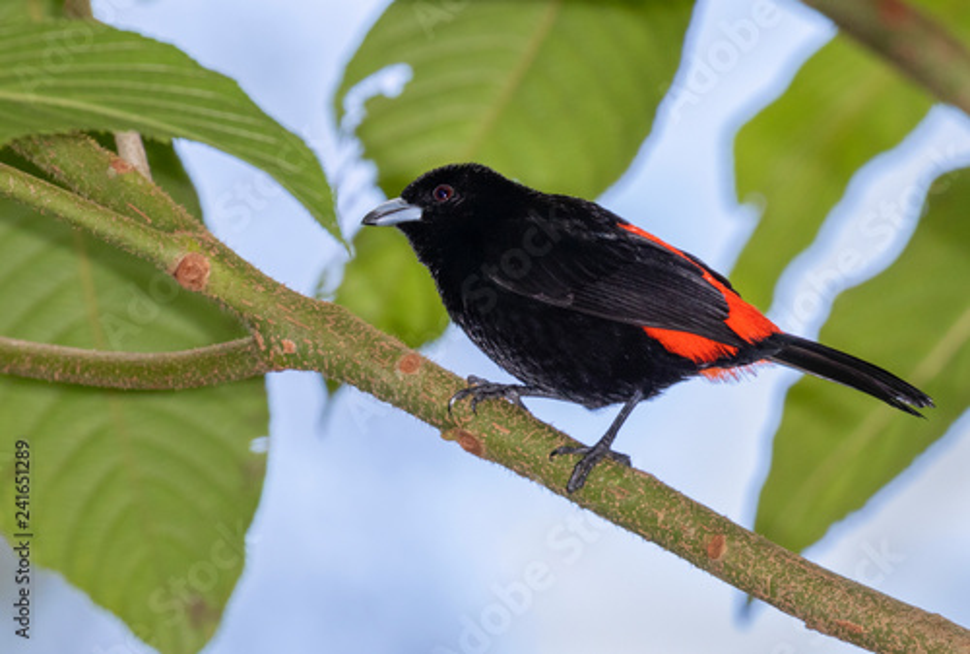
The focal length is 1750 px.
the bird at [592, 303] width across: 69 mm
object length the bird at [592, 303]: 165 mm
